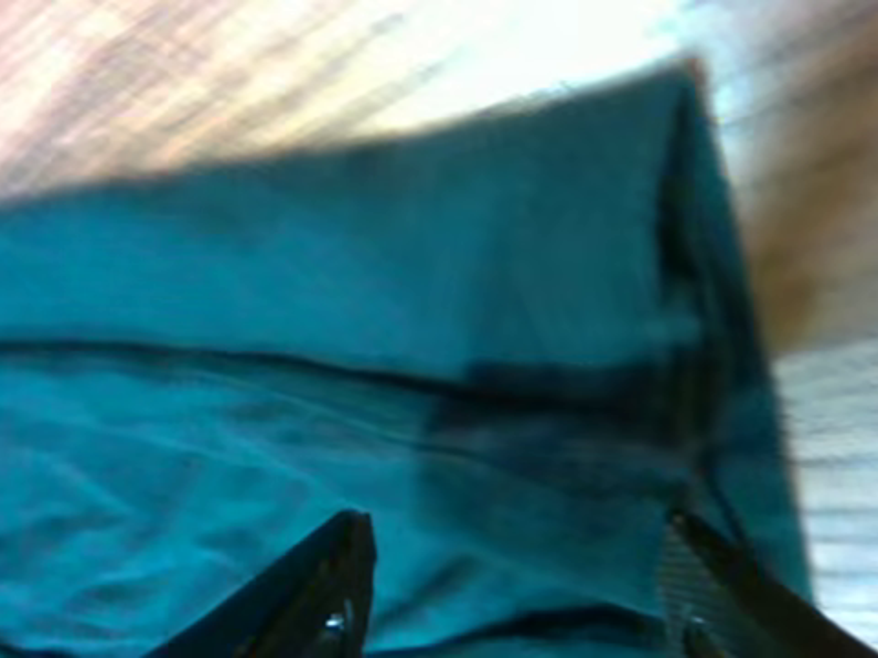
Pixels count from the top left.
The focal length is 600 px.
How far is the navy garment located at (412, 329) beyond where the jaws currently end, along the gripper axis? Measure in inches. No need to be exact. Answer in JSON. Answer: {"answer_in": 2}
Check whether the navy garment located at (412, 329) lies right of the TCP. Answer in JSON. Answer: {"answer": false}
